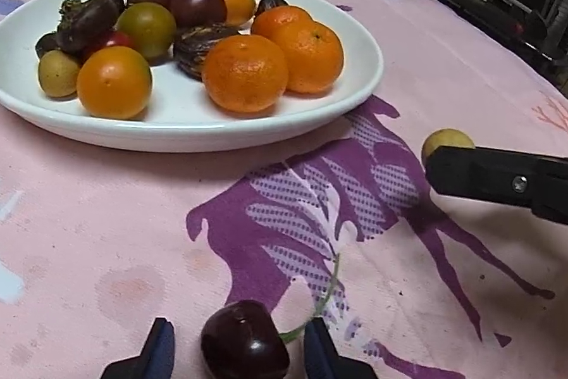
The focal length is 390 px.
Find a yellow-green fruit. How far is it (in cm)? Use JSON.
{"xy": [455, 138], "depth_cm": 13.9}
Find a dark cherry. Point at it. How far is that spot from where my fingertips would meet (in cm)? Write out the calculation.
Where the fingertips would meet: at (236, 335), depth ≈ 13.1 cm
Dark cherry: at (244, 352), depth ≈ 10.8 cm
Ahead = object depth - fingertip depth = 10.8 - 13.1 = -2.3 cm
Right of the fingertips ≈ 0.2 cm
Down from the fingertips ≈ -0.1 cm
Straight-line distance = √(ahead² + right² + down²) = √((-2.3)² + 0.2² + (-0.1)²) = 2.3 cm
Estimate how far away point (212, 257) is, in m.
0.15
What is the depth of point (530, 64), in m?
0.75
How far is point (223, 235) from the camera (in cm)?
15.9
